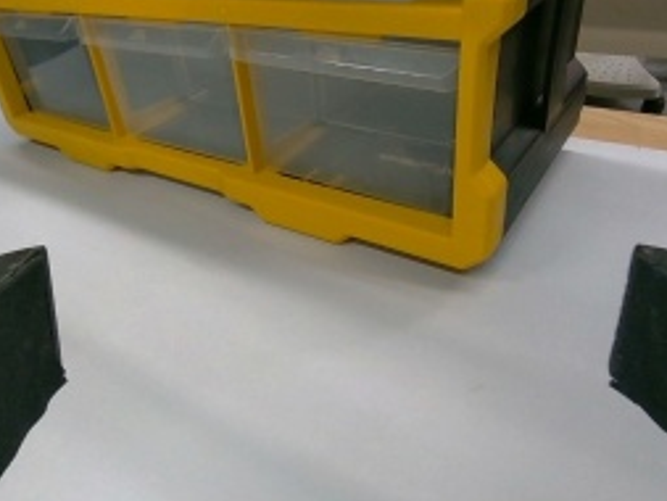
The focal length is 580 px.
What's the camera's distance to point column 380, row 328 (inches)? I'd say 9.6 in.
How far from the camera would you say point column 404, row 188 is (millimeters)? 272 mm from the camera.
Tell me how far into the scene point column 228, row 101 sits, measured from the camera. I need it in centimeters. I'd say 30.6 cm.
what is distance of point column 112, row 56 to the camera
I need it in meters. 0.341 m, roughly.
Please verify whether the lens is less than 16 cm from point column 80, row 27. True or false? false
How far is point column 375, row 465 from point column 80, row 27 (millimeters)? Roughly 295 mm.
